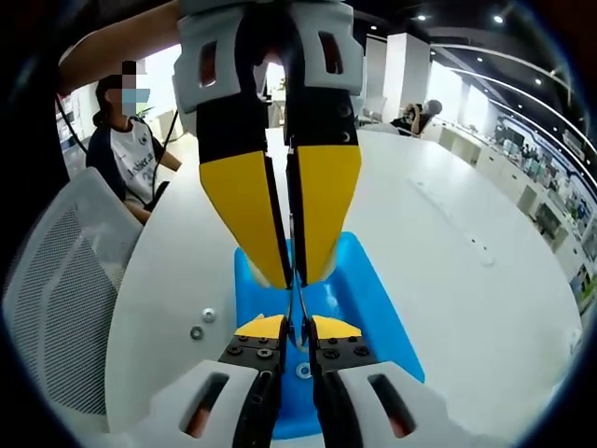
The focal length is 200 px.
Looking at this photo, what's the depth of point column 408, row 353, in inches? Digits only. 4.3
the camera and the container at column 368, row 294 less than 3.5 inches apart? Nope.
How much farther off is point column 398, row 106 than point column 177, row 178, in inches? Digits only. 100.3
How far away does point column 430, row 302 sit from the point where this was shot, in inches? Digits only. 7.5
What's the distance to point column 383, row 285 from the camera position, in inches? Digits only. 8.4
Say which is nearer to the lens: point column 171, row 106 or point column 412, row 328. point column 412, row 328
